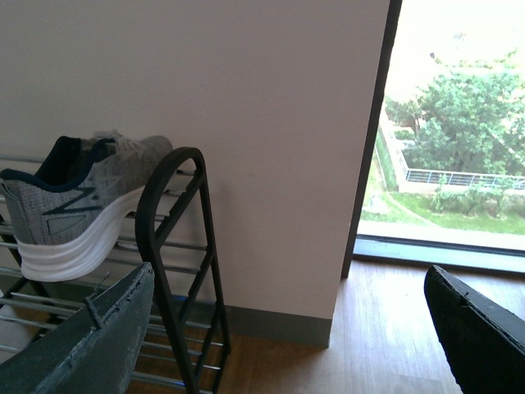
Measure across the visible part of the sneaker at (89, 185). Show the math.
Real size ≈ 12.9 cm
Edges: (77, 139), (108, 253)
Apparent size = √((108 − 77)² + (253 − 139)²) = 118 px
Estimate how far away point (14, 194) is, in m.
0.27
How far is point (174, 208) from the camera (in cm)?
44.2
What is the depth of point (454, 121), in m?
0.85
